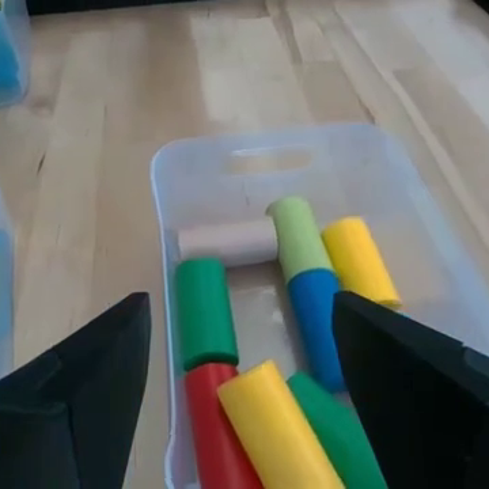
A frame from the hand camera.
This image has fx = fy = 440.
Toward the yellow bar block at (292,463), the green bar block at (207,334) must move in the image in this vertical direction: down.
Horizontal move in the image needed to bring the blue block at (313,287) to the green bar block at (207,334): left.
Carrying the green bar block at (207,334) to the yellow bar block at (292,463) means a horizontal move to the right in the frame.
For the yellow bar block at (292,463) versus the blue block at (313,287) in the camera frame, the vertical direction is down.
